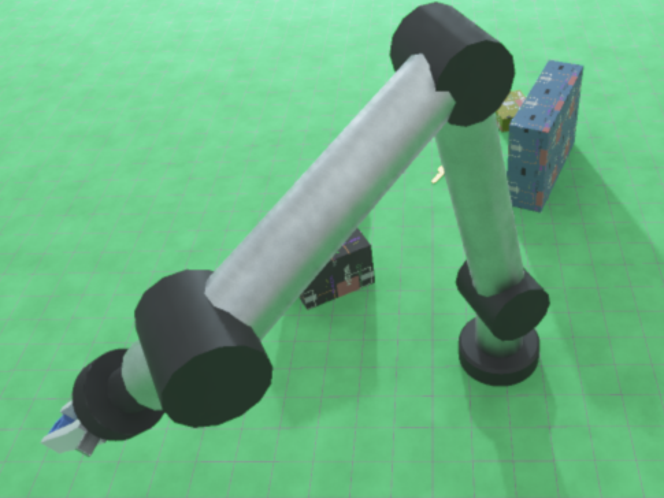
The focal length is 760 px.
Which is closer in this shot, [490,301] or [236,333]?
[236,333]

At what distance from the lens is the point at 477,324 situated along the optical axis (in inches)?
38.57

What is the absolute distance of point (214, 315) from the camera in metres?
0.570

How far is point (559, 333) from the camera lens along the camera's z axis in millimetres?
1047

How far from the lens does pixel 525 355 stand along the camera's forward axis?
0.982 metres

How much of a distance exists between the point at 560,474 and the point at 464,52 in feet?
1.717

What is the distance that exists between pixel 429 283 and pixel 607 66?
2.429ft

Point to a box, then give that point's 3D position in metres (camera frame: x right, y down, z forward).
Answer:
(544, 134), at (0.323, -0.175, 1.141)

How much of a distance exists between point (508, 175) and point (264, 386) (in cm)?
75.4

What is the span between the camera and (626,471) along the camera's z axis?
2.880ft

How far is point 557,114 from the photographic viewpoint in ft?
3.835

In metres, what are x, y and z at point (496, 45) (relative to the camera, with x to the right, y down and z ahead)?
(0.143, -0.177, 0.656)

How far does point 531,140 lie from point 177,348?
774 millimetres

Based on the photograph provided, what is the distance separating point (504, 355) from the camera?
38.55 inches

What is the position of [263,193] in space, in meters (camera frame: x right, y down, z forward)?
(-0.119, -0.098, 1.362)

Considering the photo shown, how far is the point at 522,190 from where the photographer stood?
4.034ft
